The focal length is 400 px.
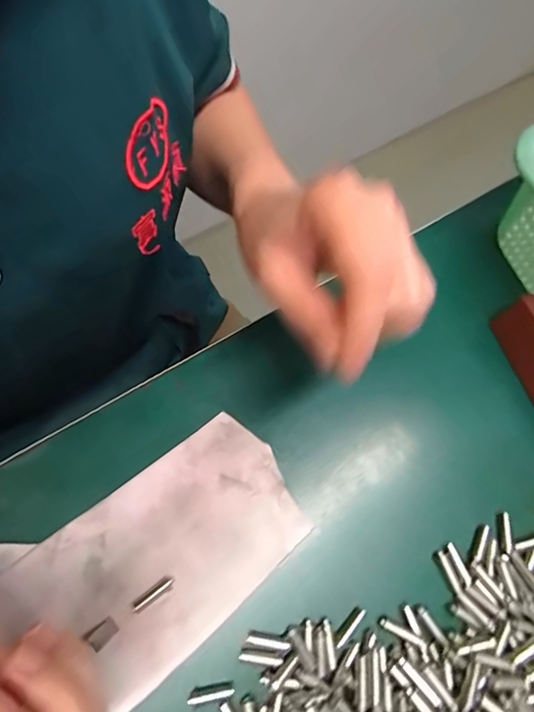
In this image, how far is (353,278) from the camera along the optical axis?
0.138m

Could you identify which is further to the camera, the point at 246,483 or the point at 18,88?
the point at 246,483

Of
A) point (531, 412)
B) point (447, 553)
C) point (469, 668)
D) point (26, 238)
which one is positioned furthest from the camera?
point (531, 412)

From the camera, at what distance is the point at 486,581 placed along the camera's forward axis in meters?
0.216

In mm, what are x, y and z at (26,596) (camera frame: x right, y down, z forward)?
(-120, 119, 200)

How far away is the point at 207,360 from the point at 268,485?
0.277 ft

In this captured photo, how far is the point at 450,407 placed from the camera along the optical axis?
0.311m

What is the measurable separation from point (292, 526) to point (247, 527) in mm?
25

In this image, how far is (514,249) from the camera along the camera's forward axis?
0.915 feet

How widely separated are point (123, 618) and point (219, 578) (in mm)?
49

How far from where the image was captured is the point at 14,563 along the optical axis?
0.677 ft

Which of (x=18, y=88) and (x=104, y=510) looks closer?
(x=18, y=88)

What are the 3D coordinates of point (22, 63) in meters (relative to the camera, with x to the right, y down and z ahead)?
(-0.081, -0.096, 0.133)

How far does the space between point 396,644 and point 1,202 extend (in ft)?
0.881

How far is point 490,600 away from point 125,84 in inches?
11.81

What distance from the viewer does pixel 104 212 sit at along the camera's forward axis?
0.175m

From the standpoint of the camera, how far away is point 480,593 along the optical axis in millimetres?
214

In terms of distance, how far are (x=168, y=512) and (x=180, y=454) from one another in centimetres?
3.1

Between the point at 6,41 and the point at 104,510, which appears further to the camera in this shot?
the point at 104,510

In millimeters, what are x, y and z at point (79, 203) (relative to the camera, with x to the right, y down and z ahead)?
(-77, -63, 166)

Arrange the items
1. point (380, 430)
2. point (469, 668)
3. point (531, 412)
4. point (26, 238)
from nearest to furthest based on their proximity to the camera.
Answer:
1. point (26, 238)
2. point (469, 668)
3. point (531, 412)
4. point (380, 430)

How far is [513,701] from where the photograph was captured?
7.24 inches

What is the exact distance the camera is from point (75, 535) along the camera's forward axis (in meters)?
0.213
